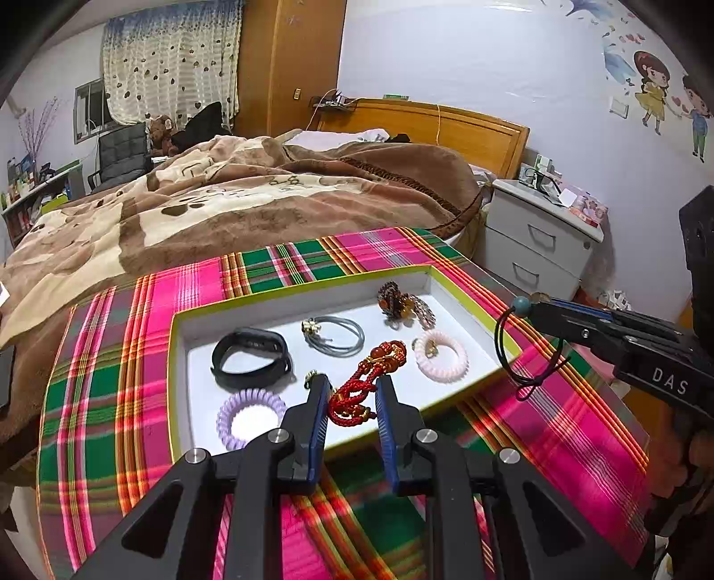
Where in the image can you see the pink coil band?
(442, 359)

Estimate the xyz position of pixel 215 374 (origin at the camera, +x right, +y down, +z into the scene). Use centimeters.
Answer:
(-10.8, 4.9, 19.1)

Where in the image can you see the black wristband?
[250,357]

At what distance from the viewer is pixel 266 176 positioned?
850mm

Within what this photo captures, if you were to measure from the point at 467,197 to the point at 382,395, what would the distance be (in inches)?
33.17

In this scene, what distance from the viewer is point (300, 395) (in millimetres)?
200

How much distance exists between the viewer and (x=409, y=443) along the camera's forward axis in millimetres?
77

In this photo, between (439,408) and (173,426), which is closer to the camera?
(173,426)

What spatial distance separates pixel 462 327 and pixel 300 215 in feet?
1.601

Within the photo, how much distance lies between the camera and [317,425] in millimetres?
87

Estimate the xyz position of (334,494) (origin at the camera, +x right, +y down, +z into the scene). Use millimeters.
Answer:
(-13, 117, 147)

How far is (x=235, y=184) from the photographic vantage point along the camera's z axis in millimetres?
799

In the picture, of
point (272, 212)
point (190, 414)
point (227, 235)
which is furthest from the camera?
point (272, 212)

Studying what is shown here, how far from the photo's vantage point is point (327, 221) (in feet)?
1.981

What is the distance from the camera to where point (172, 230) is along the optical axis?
0.521 metres

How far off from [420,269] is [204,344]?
0.244m

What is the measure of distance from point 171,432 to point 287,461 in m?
0.113

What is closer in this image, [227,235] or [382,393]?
[382,393]

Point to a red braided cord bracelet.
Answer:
(366,384)

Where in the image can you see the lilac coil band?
(250, 415)

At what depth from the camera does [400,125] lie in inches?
50.68

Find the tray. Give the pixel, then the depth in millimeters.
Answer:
[179,357], 195 millimeters
